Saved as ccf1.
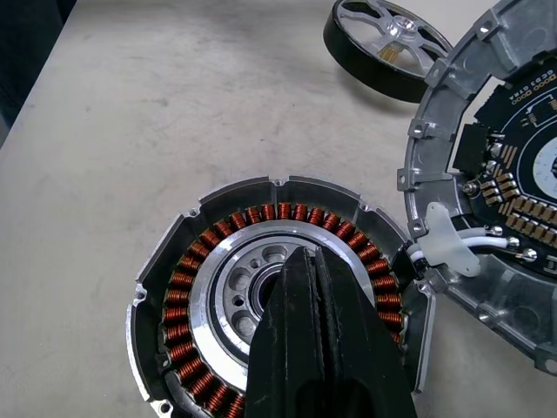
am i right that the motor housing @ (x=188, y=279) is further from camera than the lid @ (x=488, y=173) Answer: yes
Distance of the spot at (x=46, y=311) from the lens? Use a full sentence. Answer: From where the picture was taken, the spot at (x=46, y=311) is about 13.4cm away.
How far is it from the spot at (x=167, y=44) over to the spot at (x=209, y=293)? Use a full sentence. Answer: The distance from the spot at (x=167, y=44) to the spot at (x=209, y=293) is 21.5cm.
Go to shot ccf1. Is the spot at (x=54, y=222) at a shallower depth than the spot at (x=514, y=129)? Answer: no
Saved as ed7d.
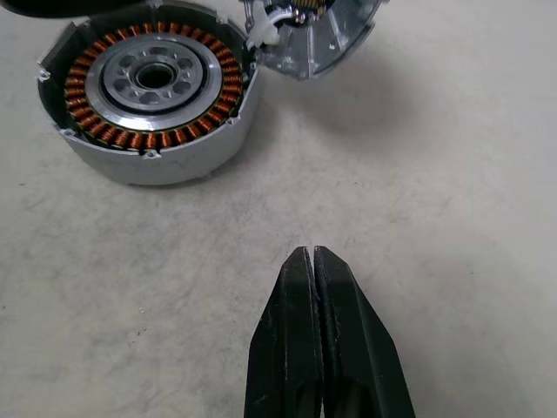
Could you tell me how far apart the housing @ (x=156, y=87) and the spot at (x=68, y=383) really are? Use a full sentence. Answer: distance from the housing @ (x=156, y=87) to the spot at (x=68, y=383) is roughly 12.6cm
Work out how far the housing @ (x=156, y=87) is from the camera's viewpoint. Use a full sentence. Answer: By my estimate, the housing @ (x=156, y=87) is 16.0cm from the camera.
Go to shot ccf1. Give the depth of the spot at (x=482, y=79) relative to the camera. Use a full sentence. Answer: The range from the camera to the spot at (x=482, y=79) is 9.7cm.
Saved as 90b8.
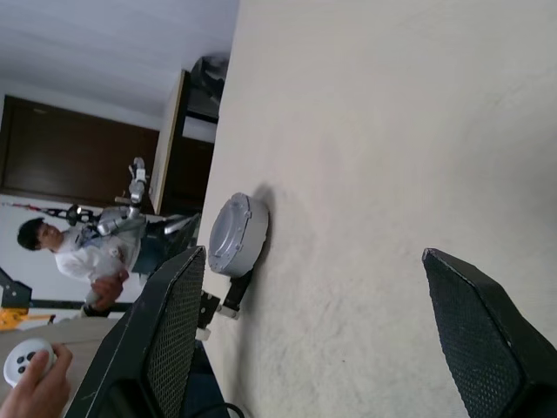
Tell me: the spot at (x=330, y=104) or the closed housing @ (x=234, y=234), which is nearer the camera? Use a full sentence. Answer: Depth-wise, of the spot at (x=330, y=104) and the closed housing @ (x=234, y=234), the nearer is the spot at (x=330, y=104).
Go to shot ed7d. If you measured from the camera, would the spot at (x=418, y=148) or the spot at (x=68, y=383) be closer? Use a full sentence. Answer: Weighing the spot at (x=418, y=148) against the spot at (x=68, y=383) for camera distance, the nearer is the spot at (x=68, y=383).
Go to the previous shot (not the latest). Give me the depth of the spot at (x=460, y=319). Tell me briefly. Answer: The depth of the spot at (x=460, y=319) is 13.7cm.
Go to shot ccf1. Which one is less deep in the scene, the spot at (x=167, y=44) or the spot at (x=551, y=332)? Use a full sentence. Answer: Depth-wise, of the spot at (x=167, y=44) and the spot at (x=551, y=332), the nearer is the spot at (x=551, y=332).
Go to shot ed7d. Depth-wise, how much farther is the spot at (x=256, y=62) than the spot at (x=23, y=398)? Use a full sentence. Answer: The camera's distance to the spot at (x=256, y=62) is greater than its distance to the spot at (x=23, y=398) by 4.2cm.
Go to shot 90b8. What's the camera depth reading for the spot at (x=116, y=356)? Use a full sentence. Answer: The distance from the camera to the spot at (x=116, y=356) is 6.1cm.
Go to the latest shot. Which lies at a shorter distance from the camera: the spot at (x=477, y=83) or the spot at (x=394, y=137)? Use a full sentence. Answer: Of the spot at (x=477, y=83) and the spot at (x=394, y=137), nearest the camera position is the spot at (x=477, y=83).
